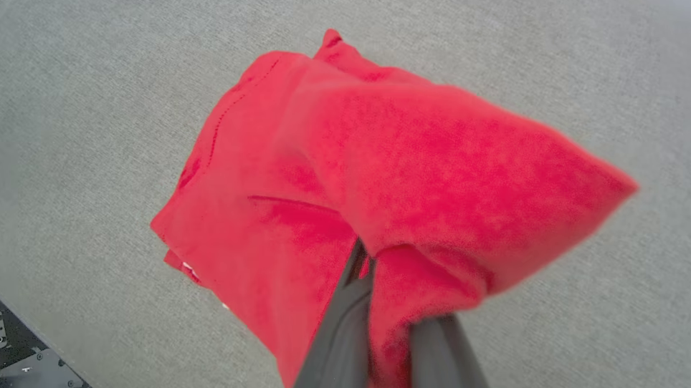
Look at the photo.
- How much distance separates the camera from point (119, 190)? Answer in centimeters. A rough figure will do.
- approx. 27 centimeters
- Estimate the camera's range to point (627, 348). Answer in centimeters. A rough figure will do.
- approx. 19 centimeters
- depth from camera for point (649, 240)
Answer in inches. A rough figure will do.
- approx. 8 inches
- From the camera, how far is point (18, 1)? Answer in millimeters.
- approx. 331 millimeters
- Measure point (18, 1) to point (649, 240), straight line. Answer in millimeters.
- approx. 542 millimeters
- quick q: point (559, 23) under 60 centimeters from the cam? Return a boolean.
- true
